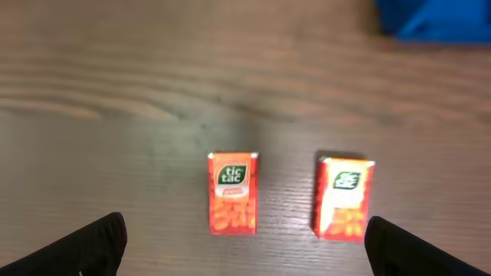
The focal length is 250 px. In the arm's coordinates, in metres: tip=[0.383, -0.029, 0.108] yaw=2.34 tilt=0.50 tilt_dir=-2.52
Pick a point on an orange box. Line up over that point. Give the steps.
Orange box: pixel (232, 165)
Spot straight below the gripper: (238, 189)
Offset right in the picture ≈ -0.004 m
Offset up in the picture ≈ 0.018 m
Picture right, in the arm's axes = (cos(yaw), sin(yaw)) = (cos(2.34), sin(2.34)) = (-0.696, 0.718)
Picture up, in the arm's axes = (-sin(yaw), cos(yaw)) = (-0.718, -0.696)
Move = offset right · picture right + offset up · picture up = -0.004 · (-0.696, 0.718) + 0.018 · (-0.718, -0.696) = (-0.010, -0.015) m
Goal = tip + move = (0.383, -0.029) + (-0.010, -0.015) = (0.373, -0.044) m
Distance to move = √((-0.010)² + (-0.015)²) = 0.018 m
Lined up to begin with (within 0.02 m)? 0.018 < 0.02, so yes
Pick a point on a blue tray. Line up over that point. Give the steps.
Blue tray: pixel (439, 21)
Spot straight below the gripper: (238, 189)
Offset right in the picture ≈ 0.130 m
Offset up in the picture ≈ 0.117 m
Picture right, in the arm's axes = (cos(yaw), sin(yaw)) = (cos(2.34), sin(2.34)) = (-0.696, 0.718)
Picture up, in the arm's axes = (-sin(yaw), cos(yaw)) = (-0.718, -0.696)
Move = offset right · picture right + offset up · picture up = 0.130 · (-0.696, 0.718) + 0.117 · (-0.718, -0.696) = (-0.174, 0.012) m
Goal = tip + move = (0.383, -0.029) + (-0.174, 0.012) = (0.209, -0.017) m
Distance to move = √((-0.174)² + 0.012²) = 0.174 m
Lined up to begin with (within 0.02 m)? 0.174 ≥ 0.02, so no
